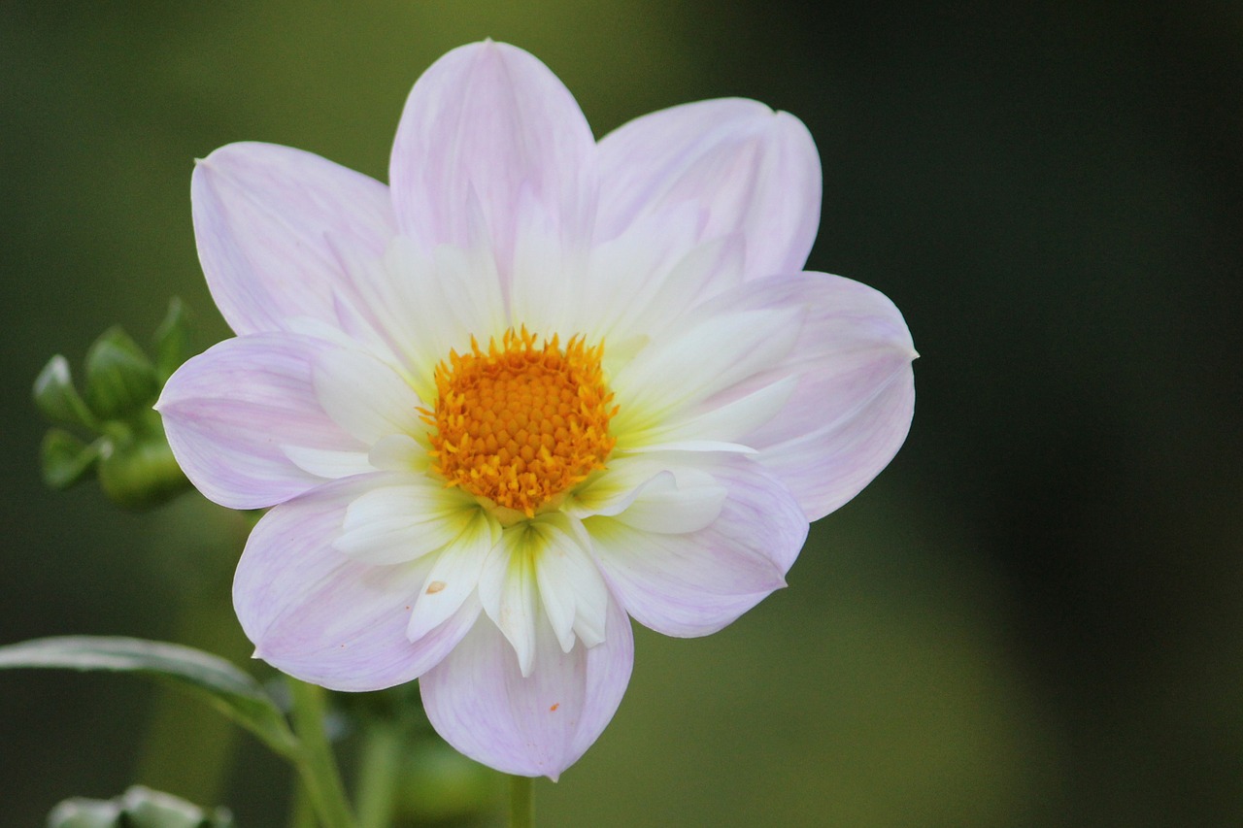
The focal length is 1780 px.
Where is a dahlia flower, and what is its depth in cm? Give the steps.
Location: (523, 395)
Opposite edges: (218, 501), (859, 283)
Apparent size = sqrt((859 - 218)**2 + (501 - 283)**2) = 677 px
Real size ~ 7.5 cm
Depth = focal length * real size / apparent size = 1780 * 7.5 / 677 = 19.7 cm
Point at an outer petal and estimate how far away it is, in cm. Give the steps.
Location: (333, 599)
Opposite edges: (251, 532), (422, 672)
Apparent size = sqrt((422 - 251)**2 + (672 - 532)**2) = 221 px
Real size ~ 2.3 cm
Depth = focal length * real size / apparent size = 1780 * 2.3 / 221 = 18.5 cm
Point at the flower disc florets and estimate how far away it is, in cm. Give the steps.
Location: (522, 419)
Opposite edges: (433, 456), (604, 384)
Apparent size = sqrt((604 - 433)**2 + (456 - 384)**2) = 186 px
Real size ~ 2.1 cm
Depth = focal length * real size / apparent size = 1780 * 2.1 / 186 = 20.1 cm
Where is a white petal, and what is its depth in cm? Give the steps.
Location: (833, 385)
Opposite edges: (823, 274), (838, 505)
Apparent size = sqrt((838 - 823)**2 + (505 - 274)**2) = 231 px
Real size ~ 2.5 cm
Depth = focal length * real size / apparent size = 1780 * 2.5 / 231 = 19.3 cm
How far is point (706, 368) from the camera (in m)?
0.199
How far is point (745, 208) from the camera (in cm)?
20.9
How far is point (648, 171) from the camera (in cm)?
20.7
